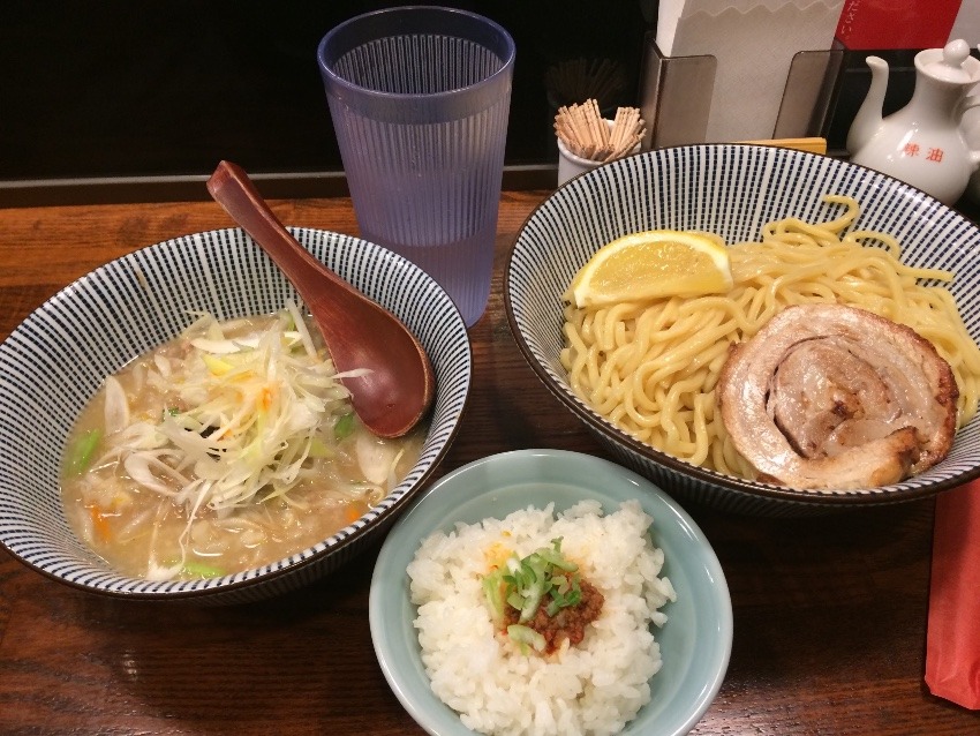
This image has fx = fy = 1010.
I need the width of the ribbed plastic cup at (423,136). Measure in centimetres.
7.0 centimetres
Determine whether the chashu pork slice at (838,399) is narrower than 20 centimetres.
yes
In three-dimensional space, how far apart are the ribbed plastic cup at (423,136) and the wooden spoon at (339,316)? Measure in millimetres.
79 millimetres
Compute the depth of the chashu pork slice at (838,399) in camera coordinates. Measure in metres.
0.373 metres
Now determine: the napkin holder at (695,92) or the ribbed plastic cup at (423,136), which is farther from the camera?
the napkin holder
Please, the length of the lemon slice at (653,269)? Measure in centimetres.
6.5 centimetres
